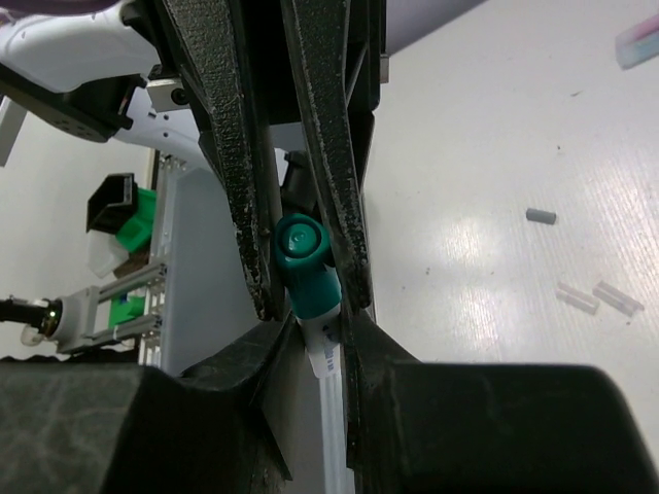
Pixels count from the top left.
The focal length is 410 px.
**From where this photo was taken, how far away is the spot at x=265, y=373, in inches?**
2.9in

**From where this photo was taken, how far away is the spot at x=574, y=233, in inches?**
17.6in

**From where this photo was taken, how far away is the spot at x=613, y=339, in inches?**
15.7in

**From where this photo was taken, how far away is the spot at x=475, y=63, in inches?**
23.2in

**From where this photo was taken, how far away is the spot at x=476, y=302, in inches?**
19.3in

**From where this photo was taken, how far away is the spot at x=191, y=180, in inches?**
38.2in

